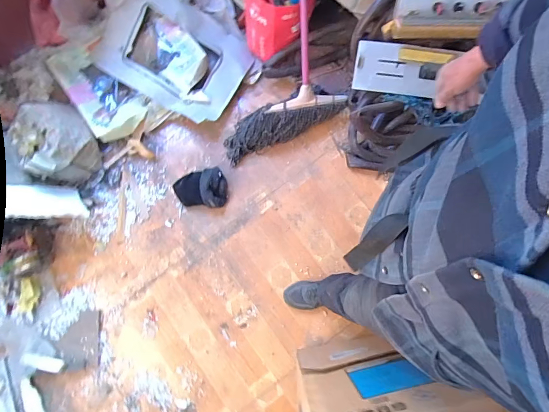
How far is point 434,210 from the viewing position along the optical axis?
327 millimetres

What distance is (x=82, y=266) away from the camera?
1361 mm

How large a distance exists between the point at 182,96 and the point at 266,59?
38.6 cm

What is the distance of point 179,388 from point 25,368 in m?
0.571

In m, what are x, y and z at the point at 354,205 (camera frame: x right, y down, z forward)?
(0.335, -0.003, 1.435)

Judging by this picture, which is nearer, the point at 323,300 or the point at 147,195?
the point at 323,300

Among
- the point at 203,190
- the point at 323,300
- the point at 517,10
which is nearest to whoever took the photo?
the point at 517,10

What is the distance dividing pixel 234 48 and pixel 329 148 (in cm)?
60.8

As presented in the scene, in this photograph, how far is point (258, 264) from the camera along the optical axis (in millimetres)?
1397

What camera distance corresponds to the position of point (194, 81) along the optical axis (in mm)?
1442

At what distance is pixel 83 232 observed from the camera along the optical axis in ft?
4.573

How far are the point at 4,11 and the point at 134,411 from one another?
1596mm

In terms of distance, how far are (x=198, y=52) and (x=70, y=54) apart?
53.5 cm

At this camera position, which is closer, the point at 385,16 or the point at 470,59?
the point at 470,59

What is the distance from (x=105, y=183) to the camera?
1.429 metres

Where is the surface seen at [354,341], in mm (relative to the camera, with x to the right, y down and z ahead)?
(301, 513, 1285)

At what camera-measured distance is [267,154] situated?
1467 millimetres

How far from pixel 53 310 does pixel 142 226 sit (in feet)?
1.481

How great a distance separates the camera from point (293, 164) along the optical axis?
4.790 ft

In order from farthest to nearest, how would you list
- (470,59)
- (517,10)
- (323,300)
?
(323,300)
(470,59)
(517,10)

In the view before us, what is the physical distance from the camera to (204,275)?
1383 mm

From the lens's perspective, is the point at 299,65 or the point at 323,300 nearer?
the point at 323,300

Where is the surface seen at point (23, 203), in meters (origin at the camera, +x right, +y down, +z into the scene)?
(-0.844, -0.009, 1.145)
